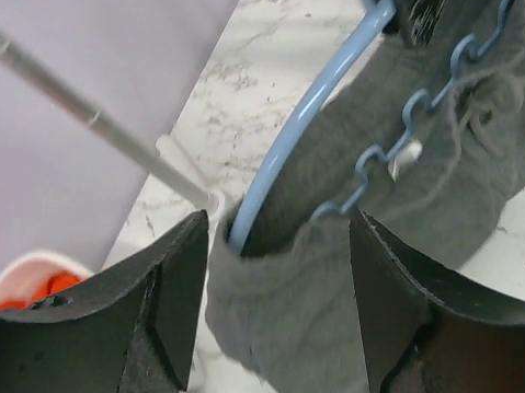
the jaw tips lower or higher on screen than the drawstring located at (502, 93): Lower.
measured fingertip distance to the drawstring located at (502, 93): 18.9 centimetres.
